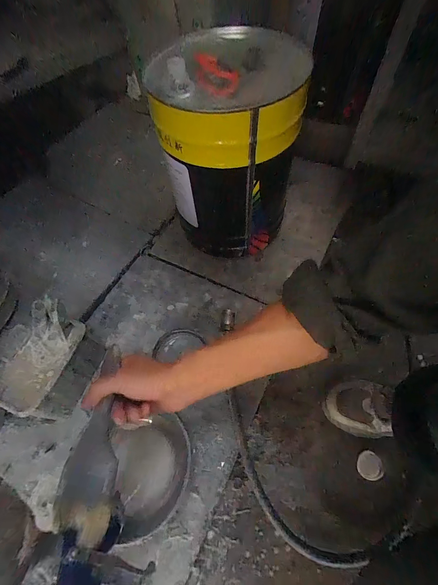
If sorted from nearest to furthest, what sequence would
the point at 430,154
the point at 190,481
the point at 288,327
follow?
the point at 288,327 → the point at 190,481 → the point at 430,154

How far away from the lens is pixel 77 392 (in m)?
0.47

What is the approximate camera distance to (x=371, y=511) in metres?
0.46

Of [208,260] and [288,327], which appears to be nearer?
[288,327]

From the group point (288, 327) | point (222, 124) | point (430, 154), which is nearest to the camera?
point (288, 327)

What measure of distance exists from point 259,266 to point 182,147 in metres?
0.30

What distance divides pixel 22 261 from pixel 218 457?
62.1 cm

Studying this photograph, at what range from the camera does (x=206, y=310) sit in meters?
0.59

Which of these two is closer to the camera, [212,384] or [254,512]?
[212,384]

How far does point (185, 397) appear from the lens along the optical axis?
321 mm

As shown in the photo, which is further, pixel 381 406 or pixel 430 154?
pixel 430 154

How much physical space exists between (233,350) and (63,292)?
0.53 metres

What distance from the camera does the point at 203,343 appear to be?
53.3 cm

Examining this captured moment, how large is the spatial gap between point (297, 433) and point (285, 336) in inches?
12.43

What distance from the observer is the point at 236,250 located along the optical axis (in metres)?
0.64

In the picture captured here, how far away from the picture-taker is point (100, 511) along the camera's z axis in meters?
0.26

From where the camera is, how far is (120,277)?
652mm

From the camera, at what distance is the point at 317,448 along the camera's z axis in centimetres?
51.0

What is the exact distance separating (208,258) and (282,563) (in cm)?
57.0

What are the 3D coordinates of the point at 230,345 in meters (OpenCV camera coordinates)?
(0.013, 0.061, 0.316)

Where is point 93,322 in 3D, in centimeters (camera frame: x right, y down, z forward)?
(-26.6, 6.2, 58.5)

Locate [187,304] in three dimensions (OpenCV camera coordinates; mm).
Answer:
(-69, 26, 602)

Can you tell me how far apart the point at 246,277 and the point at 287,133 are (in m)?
0.29
